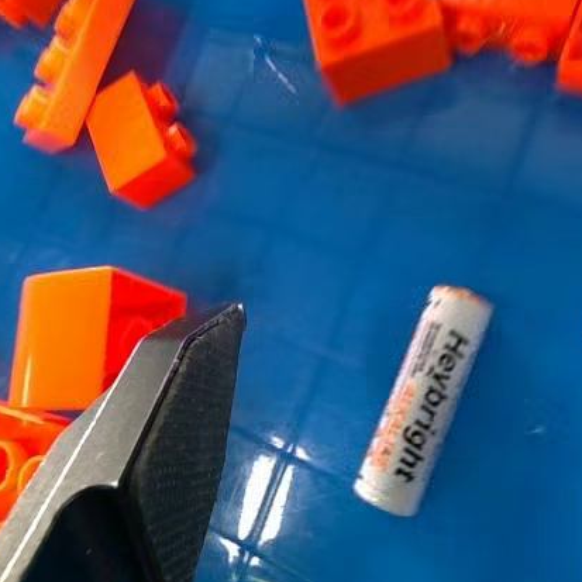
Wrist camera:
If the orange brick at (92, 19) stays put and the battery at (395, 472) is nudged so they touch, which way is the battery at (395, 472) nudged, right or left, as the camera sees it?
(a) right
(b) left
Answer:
(b)
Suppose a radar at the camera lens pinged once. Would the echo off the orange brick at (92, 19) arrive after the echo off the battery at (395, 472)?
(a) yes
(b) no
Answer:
(a)
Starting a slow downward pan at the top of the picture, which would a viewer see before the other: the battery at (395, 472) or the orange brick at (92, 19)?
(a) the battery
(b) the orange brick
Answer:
(b)
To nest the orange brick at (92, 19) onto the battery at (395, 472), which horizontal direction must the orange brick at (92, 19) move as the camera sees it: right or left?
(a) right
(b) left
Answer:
(a)
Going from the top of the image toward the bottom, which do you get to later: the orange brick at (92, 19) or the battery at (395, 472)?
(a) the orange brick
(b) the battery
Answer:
(b)
